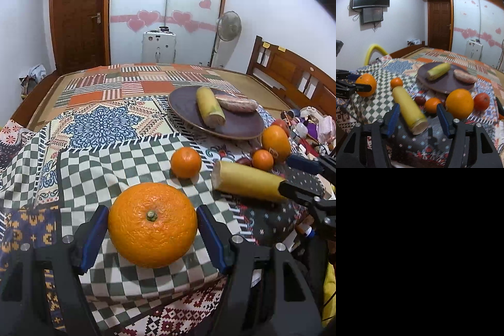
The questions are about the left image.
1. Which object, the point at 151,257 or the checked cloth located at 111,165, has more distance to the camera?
the checked cloth located at 111,165
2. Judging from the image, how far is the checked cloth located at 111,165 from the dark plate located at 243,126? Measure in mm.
240 millimeters
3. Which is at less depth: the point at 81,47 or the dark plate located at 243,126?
the dark plate located at 243,126
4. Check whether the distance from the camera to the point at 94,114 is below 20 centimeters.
nope
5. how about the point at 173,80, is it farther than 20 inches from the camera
yep
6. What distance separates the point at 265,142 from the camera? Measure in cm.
21.7 centimeters
